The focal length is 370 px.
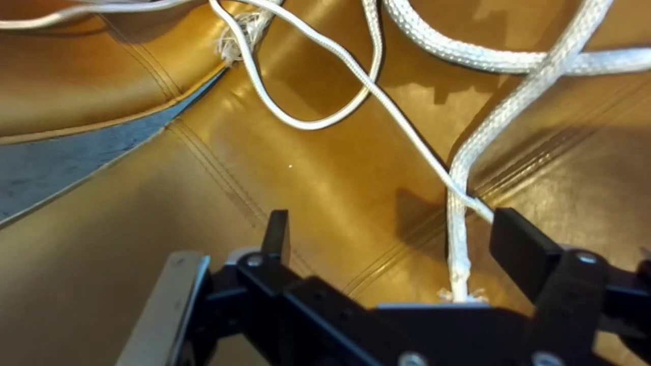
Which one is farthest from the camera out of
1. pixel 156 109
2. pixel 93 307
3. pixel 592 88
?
pixel 156 109

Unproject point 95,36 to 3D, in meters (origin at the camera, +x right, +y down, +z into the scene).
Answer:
(-0.176, -0.113, 0.287)

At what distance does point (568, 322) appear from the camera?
0.08 m

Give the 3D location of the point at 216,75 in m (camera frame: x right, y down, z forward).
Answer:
(-0.089, -0.088, 0.305)

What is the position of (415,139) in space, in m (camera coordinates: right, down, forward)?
(0.068, -0.033, 0.281)

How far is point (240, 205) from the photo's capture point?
30.2 cm

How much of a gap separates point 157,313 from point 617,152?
286 mm

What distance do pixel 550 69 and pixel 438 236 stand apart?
0.458ft

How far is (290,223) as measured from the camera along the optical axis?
31.8 centimetres

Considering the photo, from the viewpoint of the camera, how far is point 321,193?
31.3cm

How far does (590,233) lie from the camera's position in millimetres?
264

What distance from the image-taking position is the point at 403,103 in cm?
27.9

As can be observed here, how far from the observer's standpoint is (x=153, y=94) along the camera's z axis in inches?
11.24

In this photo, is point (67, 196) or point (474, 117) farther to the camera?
point (474, 117)

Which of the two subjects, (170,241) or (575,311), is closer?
(575,311)

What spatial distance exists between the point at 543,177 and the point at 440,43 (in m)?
0.12

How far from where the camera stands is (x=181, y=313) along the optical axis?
0.09 m

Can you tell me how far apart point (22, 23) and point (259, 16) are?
0.16 meters

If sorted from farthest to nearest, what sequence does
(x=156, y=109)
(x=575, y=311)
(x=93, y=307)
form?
(x=156, y=109)
(x=93, y=307)
(x=575, y=311)

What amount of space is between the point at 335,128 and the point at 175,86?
0.429ft

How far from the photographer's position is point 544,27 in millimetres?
241

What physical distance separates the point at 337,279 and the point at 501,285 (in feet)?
0.43

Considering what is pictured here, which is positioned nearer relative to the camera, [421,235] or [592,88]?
[592,88]
